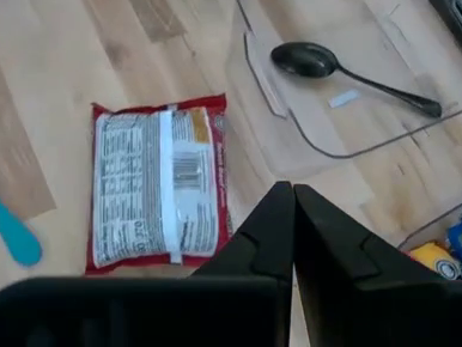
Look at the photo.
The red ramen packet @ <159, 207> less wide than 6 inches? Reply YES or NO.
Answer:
YES
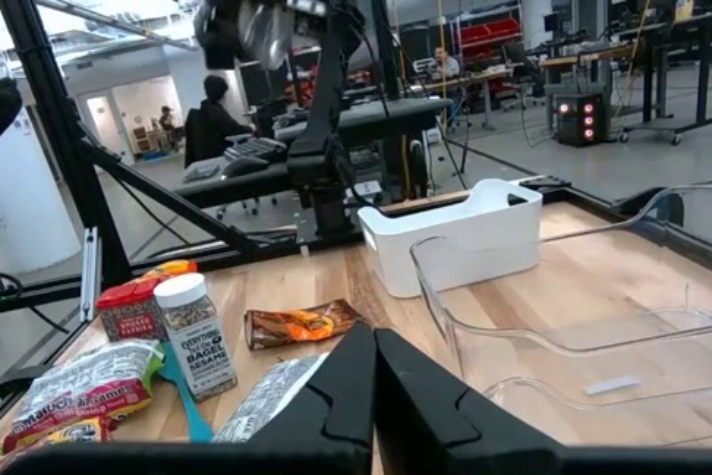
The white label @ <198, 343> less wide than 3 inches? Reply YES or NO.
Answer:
YES
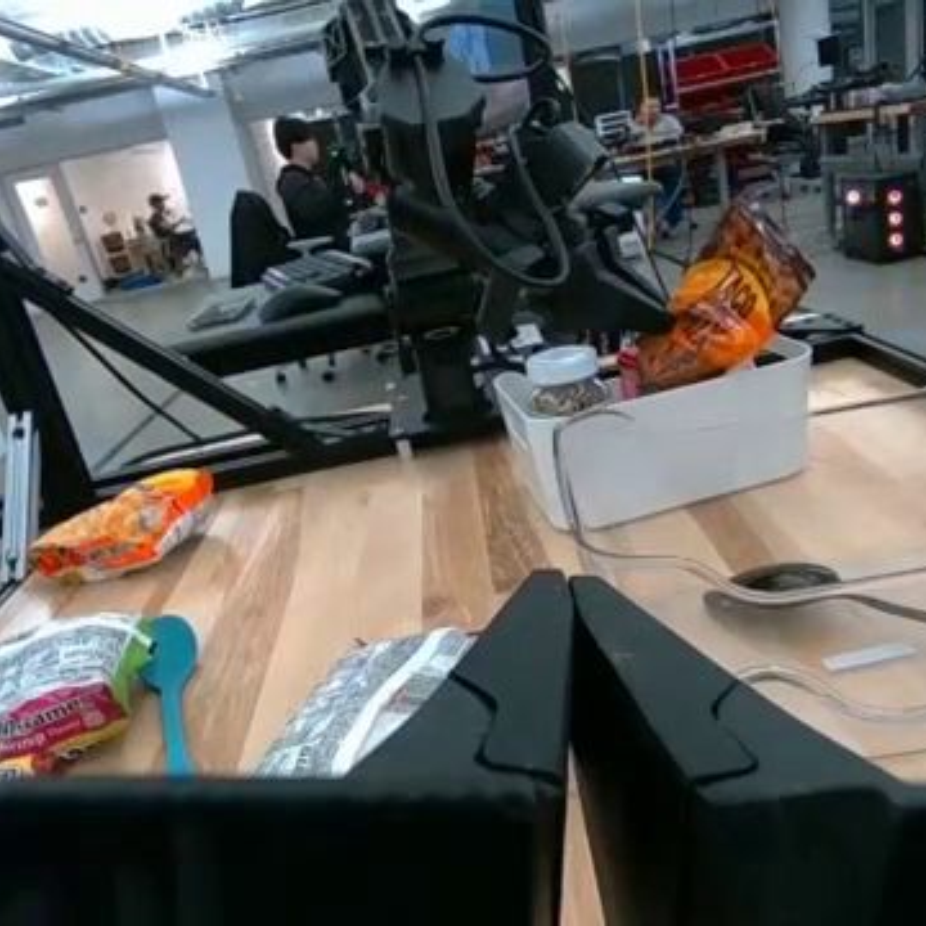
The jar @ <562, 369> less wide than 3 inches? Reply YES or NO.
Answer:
YES
